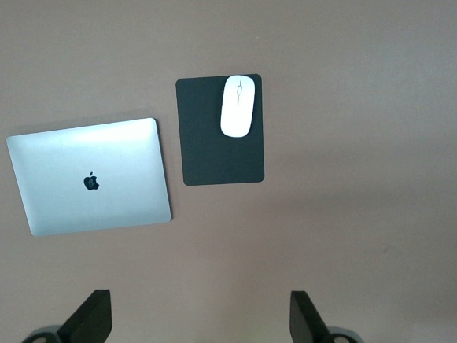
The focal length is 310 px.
- The white mouse at [238, 95] — how wide is it in reality?
- 0.056 m
- How far from the camera would you say the white mouse at [238, 95] is?
- 0.560 m
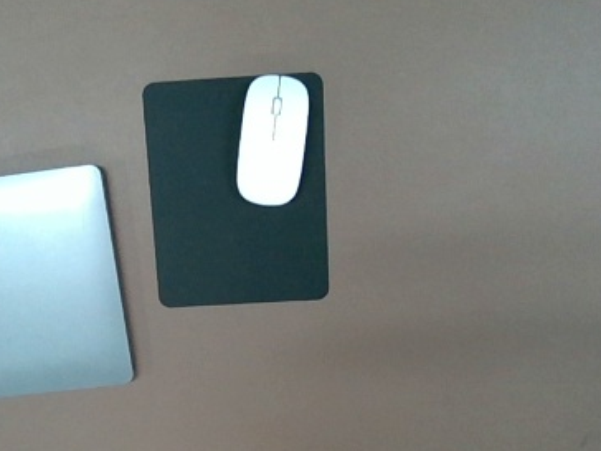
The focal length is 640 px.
- The mouse at [274, 118] — how wide is it in reality?
- 0.056 m
- How far from the camera would you say the mouse at [274, 118] is?
- 0.560 m
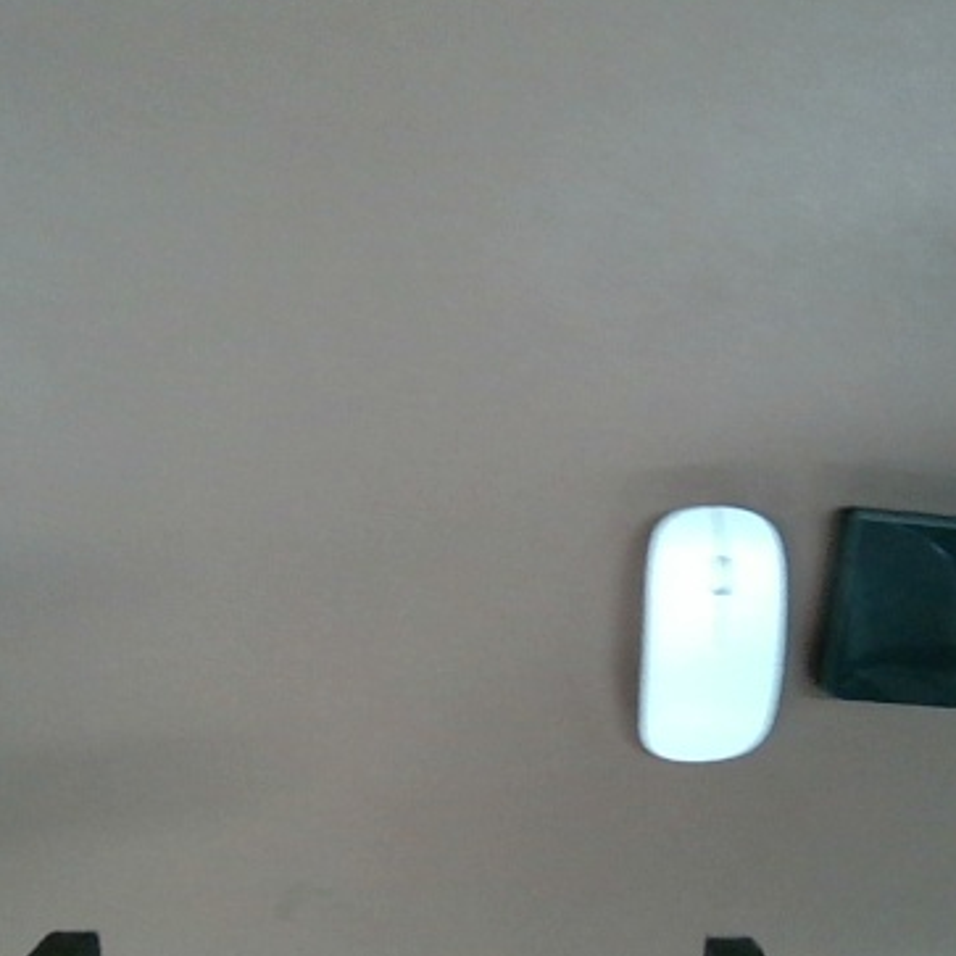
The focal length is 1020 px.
- How far from the camera would you say the white mouse at [712, 649] is?
- 0.422 m
